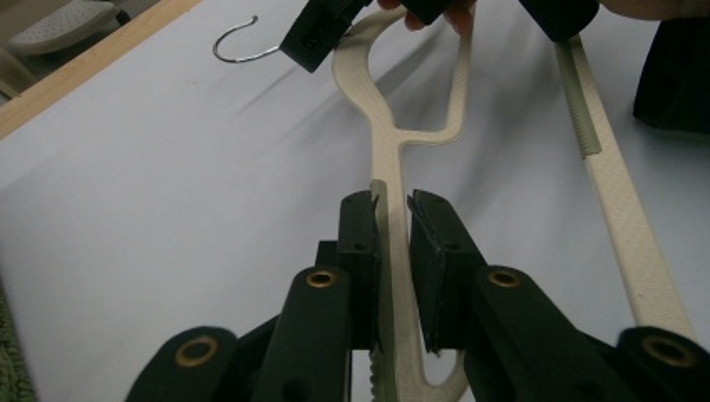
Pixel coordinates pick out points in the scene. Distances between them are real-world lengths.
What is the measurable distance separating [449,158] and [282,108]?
0.122 metres

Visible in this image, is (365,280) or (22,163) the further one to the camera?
(22,163)

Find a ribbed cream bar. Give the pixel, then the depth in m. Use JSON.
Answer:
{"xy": [622, 208], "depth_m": 0.098}

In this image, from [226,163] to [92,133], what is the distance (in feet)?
0.439

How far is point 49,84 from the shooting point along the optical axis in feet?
1.209

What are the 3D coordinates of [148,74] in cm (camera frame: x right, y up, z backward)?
(-17.7, 10.8, -30.7)

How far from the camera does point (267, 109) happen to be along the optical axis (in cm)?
25.6

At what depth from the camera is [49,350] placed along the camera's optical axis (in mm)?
201

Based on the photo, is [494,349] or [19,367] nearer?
[494,349]

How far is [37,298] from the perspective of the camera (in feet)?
0.722

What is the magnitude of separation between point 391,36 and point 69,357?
11.17 inches

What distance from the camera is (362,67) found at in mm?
177

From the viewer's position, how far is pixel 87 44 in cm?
153.0

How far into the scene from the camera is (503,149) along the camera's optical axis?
7.93 inches

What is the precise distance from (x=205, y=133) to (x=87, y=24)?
5.484 feet

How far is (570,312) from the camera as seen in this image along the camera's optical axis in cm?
15.6

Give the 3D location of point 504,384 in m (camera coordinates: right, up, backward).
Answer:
(0.026, -0.032, -0.062)

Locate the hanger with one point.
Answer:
(394, 159)
